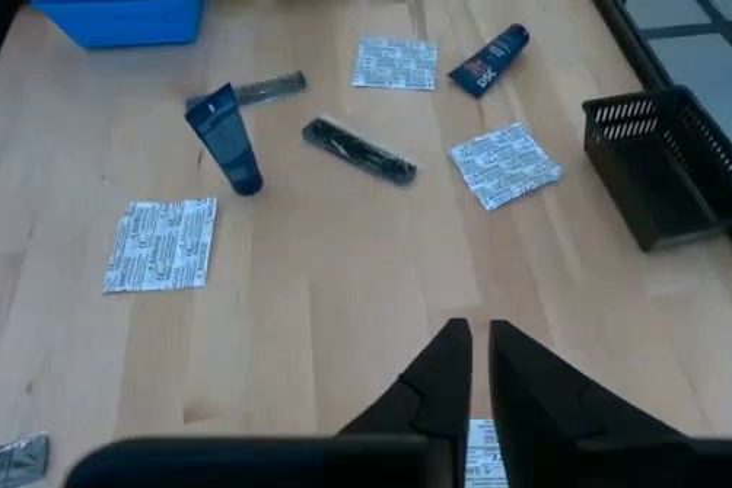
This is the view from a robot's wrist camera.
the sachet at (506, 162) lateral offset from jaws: 57 millimeters right
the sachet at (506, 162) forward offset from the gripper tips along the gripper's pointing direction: 378 millimeters
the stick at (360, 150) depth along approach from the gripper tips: 381 millimeters
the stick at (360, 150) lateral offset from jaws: 87 millimeters left
